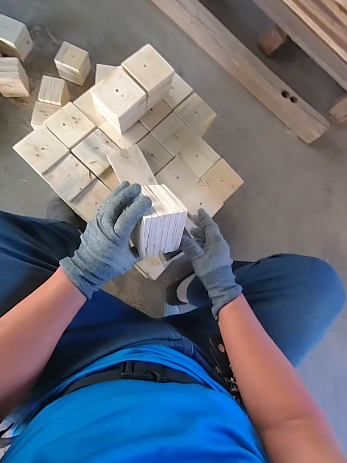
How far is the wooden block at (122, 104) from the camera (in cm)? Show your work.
Opposite edges: (101, 80), (138, 120)
True span ≈ 13.1 cm
Span in the image = √((138 − 101)² + (120 − 80)²) = 54 px
Focal length ≈ 230 px
Depth = focal length × true span ÷ span in the image = 230 × 13.1 ÷ 54 = 55.8 cm
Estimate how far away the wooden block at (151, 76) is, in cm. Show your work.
Opposite edges: (130, 55), (161, 98)
True span ≈ 13.2 cm
Span in the image = √((161 − 130)² + (98 − 55)²) = 53 px
Depth = focal length × true span ÷ span in the image = 230 × 13.2 ÷ 53 = 57.3 cm
